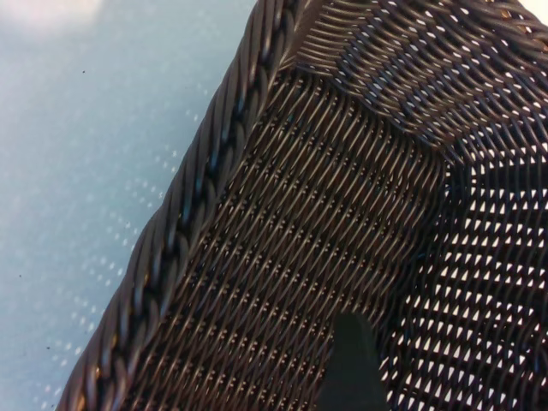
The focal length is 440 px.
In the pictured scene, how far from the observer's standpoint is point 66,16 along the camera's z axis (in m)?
0.155
